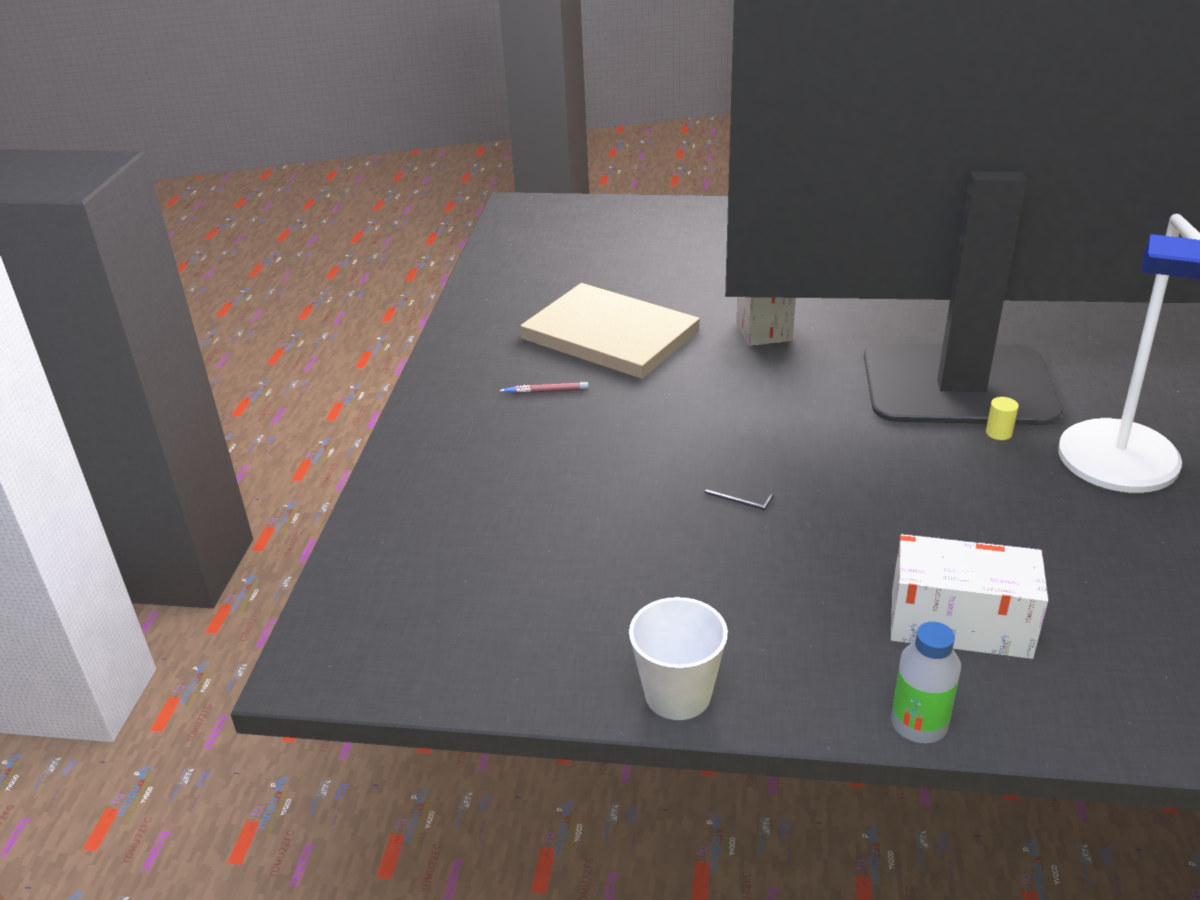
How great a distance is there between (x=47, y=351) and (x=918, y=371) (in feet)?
4.484

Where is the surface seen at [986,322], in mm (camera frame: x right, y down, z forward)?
(448, -148, 1334)

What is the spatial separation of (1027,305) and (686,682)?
0.887m

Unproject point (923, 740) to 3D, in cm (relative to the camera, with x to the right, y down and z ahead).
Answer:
(27.5, 24.7, 97.6)

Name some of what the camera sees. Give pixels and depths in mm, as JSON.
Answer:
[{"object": "pen", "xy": [548, 387], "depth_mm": 1439}, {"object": "box", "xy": [970, 594], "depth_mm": 1022}]

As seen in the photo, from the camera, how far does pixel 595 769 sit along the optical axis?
1.845 meters

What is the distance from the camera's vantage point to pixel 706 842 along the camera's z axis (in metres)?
1.728

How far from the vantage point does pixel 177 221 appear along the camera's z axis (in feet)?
11.930

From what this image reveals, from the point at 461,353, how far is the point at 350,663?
560 millimetres

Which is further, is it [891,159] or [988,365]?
[988,365]

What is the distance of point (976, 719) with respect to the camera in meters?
0.996

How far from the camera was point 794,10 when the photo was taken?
1.177m

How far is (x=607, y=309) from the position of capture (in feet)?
5.144

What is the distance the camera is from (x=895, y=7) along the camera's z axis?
1.165m

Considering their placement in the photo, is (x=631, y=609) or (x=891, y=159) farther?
(x=891, y=159)

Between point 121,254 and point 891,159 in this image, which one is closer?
point 891,159

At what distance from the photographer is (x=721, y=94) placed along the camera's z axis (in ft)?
13.738

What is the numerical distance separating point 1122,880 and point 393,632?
1.179 metres
